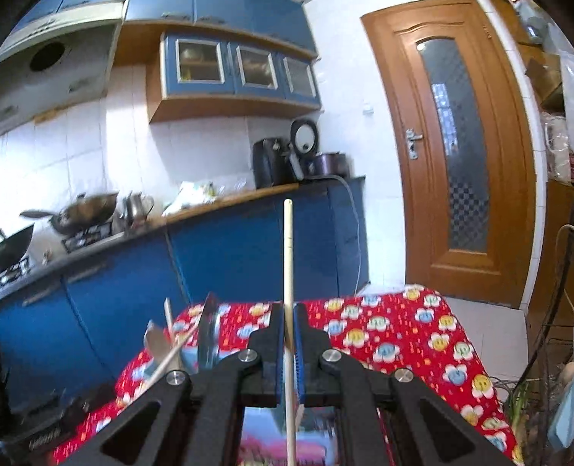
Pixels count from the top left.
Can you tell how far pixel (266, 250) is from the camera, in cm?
Estimated at 96.0 cm.
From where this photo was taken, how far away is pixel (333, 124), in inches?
That's 59.0 in.
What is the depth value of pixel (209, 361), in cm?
Roughly 19.9 cm from the viewpoint.
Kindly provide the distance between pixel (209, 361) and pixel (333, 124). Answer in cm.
The distance is about 162.4 cm.
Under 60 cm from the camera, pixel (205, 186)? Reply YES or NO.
NO.
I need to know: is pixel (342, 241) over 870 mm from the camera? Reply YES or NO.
YES.
